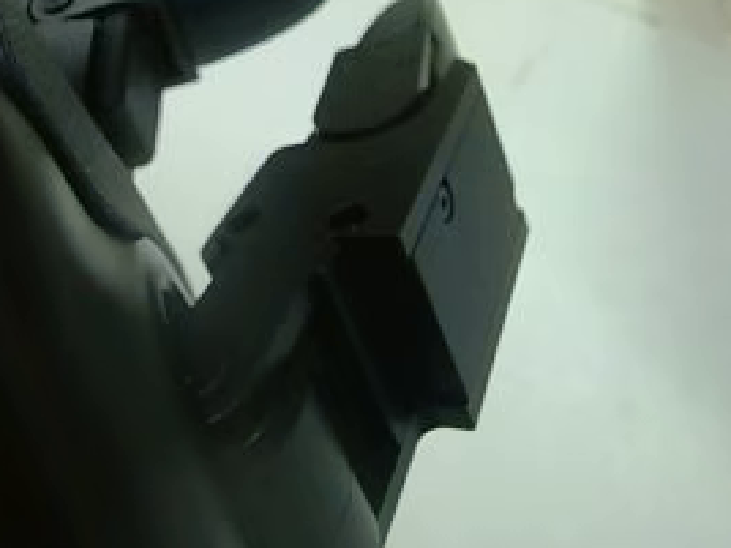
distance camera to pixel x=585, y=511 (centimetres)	27.5
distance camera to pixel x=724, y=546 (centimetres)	25.2
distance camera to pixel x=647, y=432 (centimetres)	26.9
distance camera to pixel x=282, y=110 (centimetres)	38.9
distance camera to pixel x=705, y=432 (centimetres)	26.0
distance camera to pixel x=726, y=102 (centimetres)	27.5
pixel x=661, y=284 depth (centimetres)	27.5
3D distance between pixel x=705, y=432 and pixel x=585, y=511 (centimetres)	4.2
